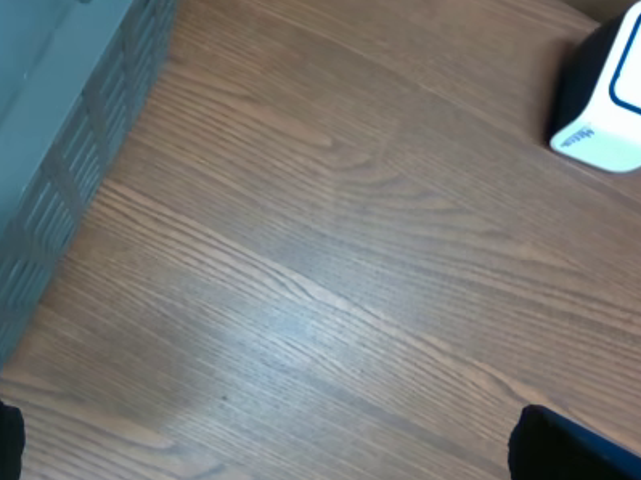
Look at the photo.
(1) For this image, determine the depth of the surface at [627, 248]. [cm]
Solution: 53.0 cm
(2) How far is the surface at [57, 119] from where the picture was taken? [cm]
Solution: 16.7 cm
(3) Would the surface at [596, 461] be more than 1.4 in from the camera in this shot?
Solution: yes
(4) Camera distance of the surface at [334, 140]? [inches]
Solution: 18.4 in
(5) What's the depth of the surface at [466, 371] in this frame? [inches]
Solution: 18.3 in
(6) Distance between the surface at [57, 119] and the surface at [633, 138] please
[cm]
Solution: 47.5 cm
